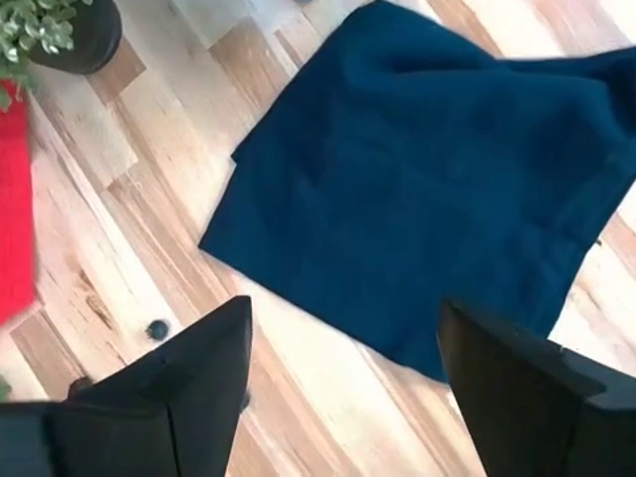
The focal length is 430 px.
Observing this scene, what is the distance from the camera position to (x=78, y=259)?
1.073 feet

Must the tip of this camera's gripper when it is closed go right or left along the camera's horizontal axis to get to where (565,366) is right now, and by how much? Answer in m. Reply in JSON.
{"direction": "right", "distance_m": 0.030}

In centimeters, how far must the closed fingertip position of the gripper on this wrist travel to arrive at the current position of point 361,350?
19.4

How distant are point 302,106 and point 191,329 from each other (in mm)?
215

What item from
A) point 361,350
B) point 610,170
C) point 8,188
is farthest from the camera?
point 8,188

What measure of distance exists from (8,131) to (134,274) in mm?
144

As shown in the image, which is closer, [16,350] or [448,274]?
[448,274]

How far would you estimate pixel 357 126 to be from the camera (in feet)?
0.858

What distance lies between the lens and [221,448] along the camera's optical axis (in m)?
0.081

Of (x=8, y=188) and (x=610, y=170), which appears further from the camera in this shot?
(x=8, y=188)

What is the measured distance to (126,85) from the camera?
313mm

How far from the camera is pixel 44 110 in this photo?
32.5 centimetres

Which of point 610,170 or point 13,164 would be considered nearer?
point 610,170

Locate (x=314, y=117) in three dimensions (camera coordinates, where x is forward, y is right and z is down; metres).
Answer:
(0.268, -0.002, -0.075)

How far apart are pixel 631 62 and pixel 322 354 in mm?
246

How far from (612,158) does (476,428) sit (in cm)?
21.6

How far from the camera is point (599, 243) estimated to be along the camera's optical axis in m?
0.263

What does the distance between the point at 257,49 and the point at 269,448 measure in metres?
0.282

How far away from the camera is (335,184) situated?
0.279 m

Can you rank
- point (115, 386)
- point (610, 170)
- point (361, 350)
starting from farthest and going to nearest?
point (361, 350) → point (610, 170) → point (115, 386)

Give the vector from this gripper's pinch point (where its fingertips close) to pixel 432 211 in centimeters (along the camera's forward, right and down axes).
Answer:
(16.4, 6.4, -3.6)

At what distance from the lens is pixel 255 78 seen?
296 mm

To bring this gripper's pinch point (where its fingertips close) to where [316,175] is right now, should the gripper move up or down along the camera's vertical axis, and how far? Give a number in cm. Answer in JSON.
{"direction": "up", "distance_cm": 6.0}

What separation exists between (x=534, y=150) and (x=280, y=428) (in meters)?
0.249

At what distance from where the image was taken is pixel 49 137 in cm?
32.6

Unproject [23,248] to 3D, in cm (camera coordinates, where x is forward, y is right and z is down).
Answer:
(32.5, -22.8, 0.8)

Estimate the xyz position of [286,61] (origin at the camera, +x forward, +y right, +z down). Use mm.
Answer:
(292, -21, -120)
